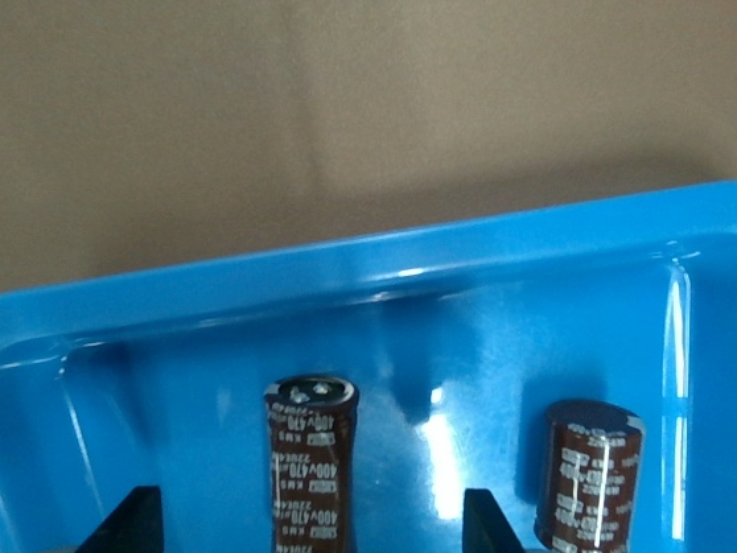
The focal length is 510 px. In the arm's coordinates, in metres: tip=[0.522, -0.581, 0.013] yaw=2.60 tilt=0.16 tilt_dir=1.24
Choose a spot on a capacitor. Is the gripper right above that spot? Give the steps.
Capacitor: pixel (311, 478)
Going straight down, the gripper lands at: (312, 515)
Error right in the image ≈ 0.000 m
Error up in the image ≈ 0.019 m
Image right, in the arm's axes = (cos(yaw), sin(yaw)) = (cos(2.60), sin(2.60)) = (-0.857, 0.516)
Image up, in the arm's axes = (-sin(yaw), cos(yaw)) = (-0.516, -0.857)
Move = error right · image right + error up · image up = 0.000 · (-0.857, 0.516) + 0.019 · (-0.516, -0.857) = (-0.010, -0.016) m
Target = tip + move = (0.522, -0.581) + (-0.010, -0.016) = (0.512, -0.597) m
Length of the move = √((-0.010)² + (-0.016)²) = 0.019 m
Lined up (within 0.02 m)? 0.019 < 0.02, so yes
